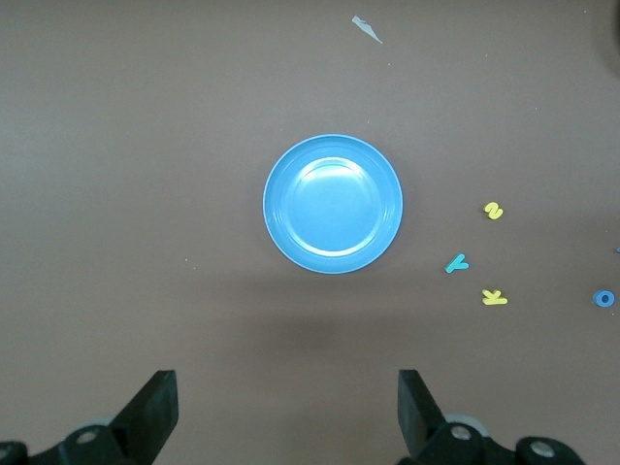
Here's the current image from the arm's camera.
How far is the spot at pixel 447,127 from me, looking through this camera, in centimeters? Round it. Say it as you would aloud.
Fifty-four centimetres
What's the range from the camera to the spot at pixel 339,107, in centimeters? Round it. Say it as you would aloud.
Fifty-four centimetres
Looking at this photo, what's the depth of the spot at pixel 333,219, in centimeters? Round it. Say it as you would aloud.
Fifty-five centimetres
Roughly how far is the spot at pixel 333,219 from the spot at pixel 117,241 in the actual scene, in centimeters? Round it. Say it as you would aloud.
Thirty-four centimetres
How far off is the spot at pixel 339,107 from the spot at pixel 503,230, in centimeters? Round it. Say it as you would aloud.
Thirty centimetres
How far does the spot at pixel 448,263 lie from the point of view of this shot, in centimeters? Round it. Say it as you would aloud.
Fifty-six centimetres
